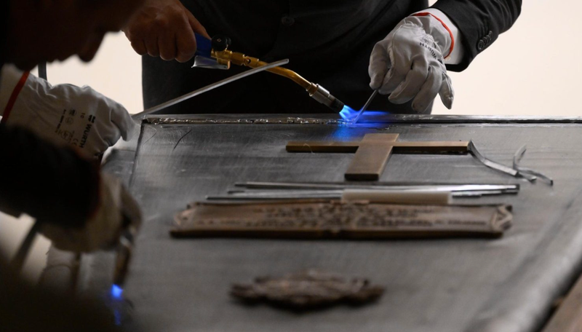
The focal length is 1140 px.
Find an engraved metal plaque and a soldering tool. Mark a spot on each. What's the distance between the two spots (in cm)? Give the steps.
Engraved metal plaque: at (339, 221), depth ≈ 130.5 cm
Soldering tool: at (225, 57), depth ≈ 180.7 cm
Offset across the image ≈ 28.3 cm
Depth offset = 180.7 - 130.5 = 50.2 cm
Straight-line distance = √(offset across the image² + depth offset²) = √(28.3² + 50.2²) = 57.6 cm
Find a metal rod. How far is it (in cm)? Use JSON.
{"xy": [378, 186], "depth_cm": 145.4}
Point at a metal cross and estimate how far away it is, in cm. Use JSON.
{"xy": [377, 151], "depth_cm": 157.3}
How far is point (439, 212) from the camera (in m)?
1.32
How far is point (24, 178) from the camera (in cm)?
96.0
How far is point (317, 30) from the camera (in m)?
1.93
